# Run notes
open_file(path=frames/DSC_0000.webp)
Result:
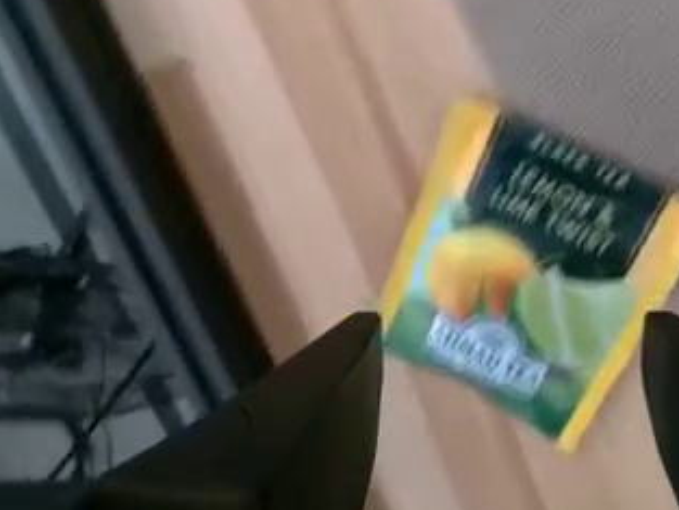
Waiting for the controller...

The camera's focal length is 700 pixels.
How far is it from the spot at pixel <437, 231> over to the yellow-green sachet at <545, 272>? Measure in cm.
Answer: 3.0 centimeters.
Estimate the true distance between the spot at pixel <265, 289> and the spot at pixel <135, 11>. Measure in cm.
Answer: 8.3 centimeters.
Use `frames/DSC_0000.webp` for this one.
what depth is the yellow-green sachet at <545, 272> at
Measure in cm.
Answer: 17.1 centimeters.
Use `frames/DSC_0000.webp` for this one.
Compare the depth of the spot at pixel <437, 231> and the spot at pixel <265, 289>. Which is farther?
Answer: The spot at pixel <265, 289>.
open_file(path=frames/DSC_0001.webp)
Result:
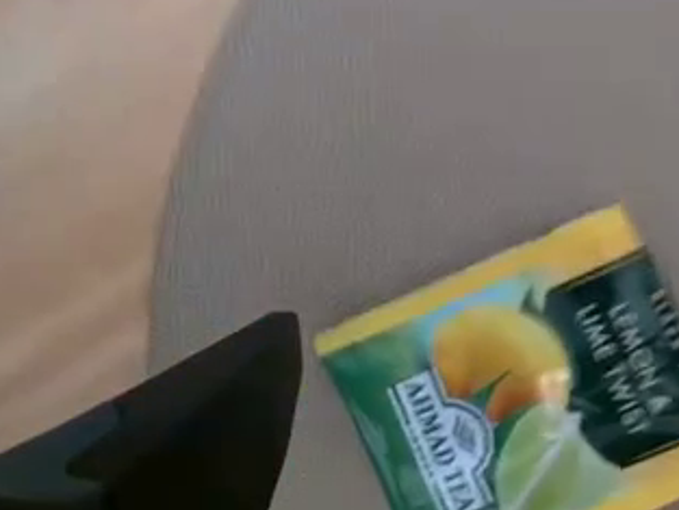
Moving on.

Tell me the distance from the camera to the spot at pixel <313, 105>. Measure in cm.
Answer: 16.2 centimeters.
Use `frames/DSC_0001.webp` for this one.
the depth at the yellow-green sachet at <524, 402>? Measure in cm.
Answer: 15.1 centimeters.
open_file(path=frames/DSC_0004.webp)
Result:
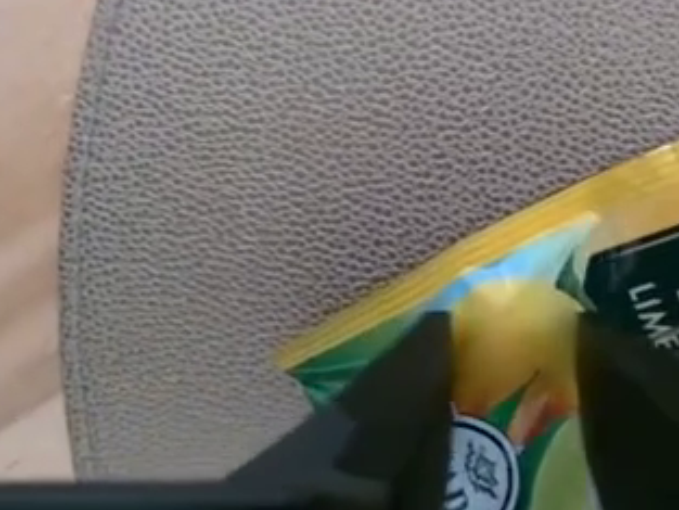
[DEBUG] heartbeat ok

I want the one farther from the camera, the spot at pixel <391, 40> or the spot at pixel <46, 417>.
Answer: The spot at pixel <46, 417>.
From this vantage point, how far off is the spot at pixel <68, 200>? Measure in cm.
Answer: 11.9 centimeters.
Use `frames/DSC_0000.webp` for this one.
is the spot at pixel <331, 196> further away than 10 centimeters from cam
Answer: Yes.
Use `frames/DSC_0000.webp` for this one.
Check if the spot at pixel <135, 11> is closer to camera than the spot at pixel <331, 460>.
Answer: No.
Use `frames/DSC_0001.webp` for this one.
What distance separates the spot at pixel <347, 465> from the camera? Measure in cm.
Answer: 16.2 centimeters.
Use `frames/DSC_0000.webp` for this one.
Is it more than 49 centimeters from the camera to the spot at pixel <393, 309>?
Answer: No.
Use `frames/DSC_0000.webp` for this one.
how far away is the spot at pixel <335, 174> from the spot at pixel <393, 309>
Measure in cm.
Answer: 4.0 centimeters.
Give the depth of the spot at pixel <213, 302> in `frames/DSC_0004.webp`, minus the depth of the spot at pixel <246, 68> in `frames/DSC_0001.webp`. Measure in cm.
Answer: -4.8 centimeters.
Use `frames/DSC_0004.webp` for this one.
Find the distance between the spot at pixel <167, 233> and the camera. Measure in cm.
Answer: 11.6 centimeters.
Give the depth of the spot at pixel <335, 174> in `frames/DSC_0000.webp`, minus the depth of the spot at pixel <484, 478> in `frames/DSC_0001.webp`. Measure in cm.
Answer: 3.3 centimeters.
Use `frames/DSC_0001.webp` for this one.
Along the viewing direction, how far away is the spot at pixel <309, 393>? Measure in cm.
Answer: 16.3 centimeters.
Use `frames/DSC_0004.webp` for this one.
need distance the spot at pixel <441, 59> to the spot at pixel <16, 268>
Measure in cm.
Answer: 7.6 centimeters.
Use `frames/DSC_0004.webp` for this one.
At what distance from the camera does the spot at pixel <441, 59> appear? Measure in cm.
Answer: 10.3 centimeters.
